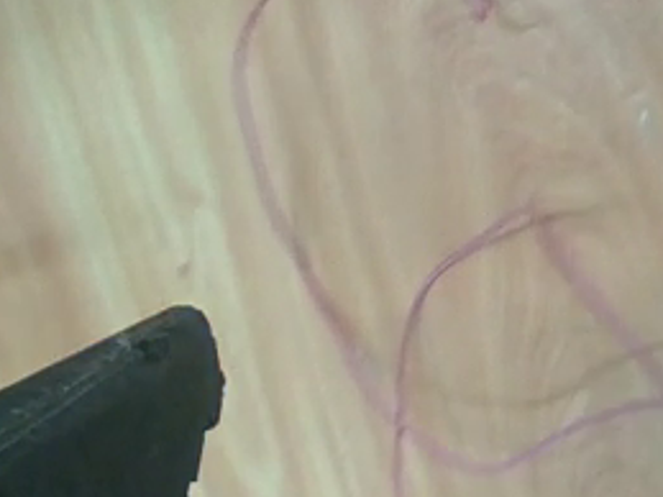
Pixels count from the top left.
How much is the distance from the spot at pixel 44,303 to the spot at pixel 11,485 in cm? 19.7 cm
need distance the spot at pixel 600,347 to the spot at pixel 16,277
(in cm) 15.2 cm
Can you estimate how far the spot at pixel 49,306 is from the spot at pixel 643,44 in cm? 16.4 cm
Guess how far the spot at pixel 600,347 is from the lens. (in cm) 23.5 cm
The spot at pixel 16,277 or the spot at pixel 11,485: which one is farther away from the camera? the spot at pixel 16,277
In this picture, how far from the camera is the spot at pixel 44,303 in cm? 30.1 cm
